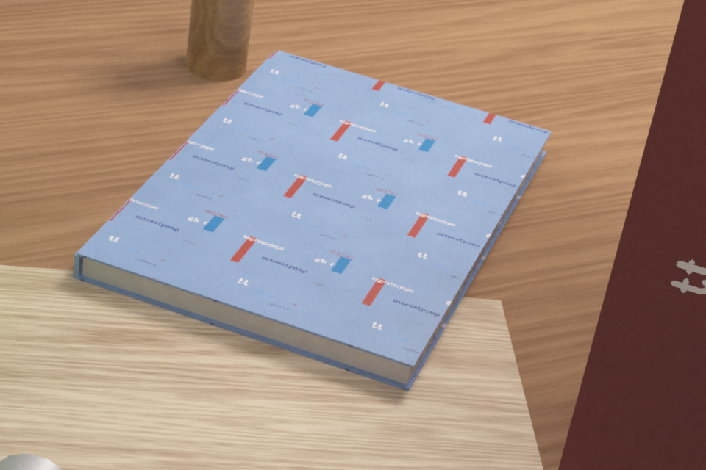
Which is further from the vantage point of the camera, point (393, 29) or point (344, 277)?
point (393, 29)

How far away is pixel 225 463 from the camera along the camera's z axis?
1.761ft

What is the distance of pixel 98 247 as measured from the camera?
0.606 meters

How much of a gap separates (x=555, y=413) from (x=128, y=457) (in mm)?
147

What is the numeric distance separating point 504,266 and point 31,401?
19.6cm

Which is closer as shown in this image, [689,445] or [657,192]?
[657,192]

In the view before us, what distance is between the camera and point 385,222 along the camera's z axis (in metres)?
0.646

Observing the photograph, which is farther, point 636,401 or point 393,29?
point 393,29

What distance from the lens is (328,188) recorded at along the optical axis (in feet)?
2.168

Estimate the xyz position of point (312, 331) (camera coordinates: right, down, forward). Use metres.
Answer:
(-0.014, 0.033, 0.582)

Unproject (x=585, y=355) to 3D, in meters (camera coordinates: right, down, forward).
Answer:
(0.083, 0.043, 0.612)

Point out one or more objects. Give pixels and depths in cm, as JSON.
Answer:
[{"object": "book", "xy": [322, 217], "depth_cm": 64.3}]

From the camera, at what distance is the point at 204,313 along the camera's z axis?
597 millimetres

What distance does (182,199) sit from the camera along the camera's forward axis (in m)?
0.640

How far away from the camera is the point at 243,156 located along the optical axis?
0.672 metres

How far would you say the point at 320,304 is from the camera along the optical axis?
0.596 m

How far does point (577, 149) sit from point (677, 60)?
30.5 cm

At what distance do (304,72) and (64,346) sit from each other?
0.210 metres
